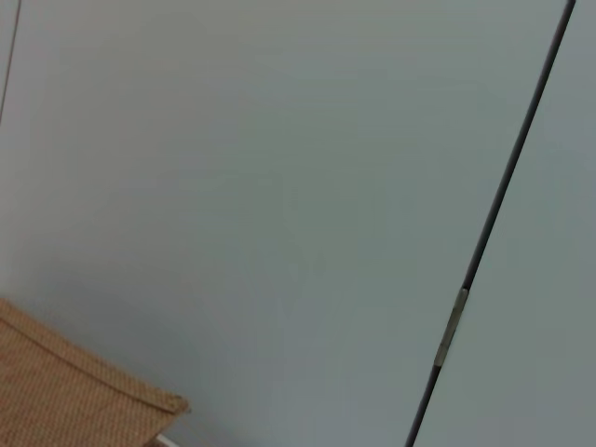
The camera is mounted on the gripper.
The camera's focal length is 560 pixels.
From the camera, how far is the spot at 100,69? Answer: Estimated at 39.9 centimeters.
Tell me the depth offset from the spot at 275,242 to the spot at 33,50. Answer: Roughly 8.2 centimeters farther from the camera.
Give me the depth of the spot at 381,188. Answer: It's about 31.3 centimeters away.
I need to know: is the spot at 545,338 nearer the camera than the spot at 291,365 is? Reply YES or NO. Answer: YES
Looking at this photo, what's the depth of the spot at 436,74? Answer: I'd say 29.3 centimeters.
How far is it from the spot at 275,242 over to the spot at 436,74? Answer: About 13.5 centimeters.
